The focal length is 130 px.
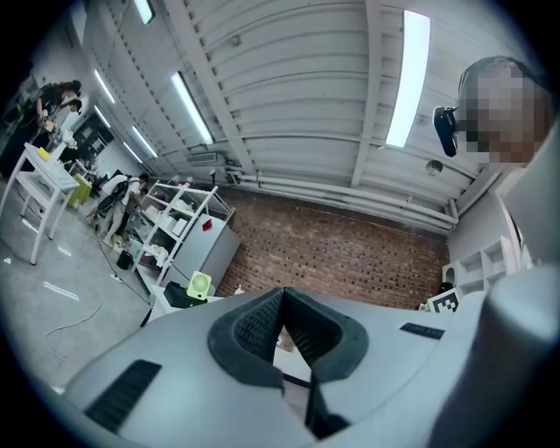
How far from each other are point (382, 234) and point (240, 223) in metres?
2.376

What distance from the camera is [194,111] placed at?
1322 mm

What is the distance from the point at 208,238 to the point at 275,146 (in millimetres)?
1728

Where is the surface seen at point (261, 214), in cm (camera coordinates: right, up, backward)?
(-38.1, 13.6, -234.4)

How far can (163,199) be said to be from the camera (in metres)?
2.756

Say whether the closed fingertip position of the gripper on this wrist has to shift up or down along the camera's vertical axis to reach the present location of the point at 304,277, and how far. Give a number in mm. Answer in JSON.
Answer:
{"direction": "down", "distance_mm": 686}

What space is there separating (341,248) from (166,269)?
249.6 cm

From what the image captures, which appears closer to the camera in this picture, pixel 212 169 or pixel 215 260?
pixel 215 260

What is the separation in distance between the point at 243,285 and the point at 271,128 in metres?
2.349

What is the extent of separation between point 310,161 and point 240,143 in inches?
49.15

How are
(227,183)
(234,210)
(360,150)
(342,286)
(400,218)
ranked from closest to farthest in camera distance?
1. (360,150)
2. (342,286)
3. (400,218)
4. (234,210)
5. (227,183)

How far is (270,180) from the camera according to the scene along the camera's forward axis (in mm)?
2144

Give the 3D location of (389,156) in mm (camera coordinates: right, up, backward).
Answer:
(1411, 872, -1347)

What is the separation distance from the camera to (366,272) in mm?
1527

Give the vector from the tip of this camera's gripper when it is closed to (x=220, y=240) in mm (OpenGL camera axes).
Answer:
(-807, -176, -1484)

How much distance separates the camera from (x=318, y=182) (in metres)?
2.233

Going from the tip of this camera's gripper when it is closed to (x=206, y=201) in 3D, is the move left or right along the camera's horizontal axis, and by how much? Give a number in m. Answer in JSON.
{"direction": "left", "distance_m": 1.160}

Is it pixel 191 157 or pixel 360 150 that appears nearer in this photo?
pixel 360 150

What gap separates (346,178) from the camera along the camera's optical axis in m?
1.965

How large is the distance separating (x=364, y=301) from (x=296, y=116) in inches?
99.20

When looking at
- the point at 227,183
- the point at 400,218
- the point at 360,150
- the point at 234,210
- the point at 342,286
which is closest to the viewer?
the point at 360,150

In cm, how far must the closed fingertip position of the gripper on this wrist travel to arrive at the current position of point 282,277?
176.6

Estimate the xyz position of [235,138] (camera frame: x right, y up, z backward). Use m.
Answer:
(-0.783, 1.409, -1.938)

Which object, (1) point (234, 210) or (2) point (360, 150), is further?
(1) point (234, 210)

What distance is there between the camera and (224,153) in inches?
99.28

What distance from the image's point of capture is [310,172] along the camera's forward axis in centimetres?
220.9

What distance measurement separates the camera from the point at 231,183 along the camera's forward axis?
271.7cm
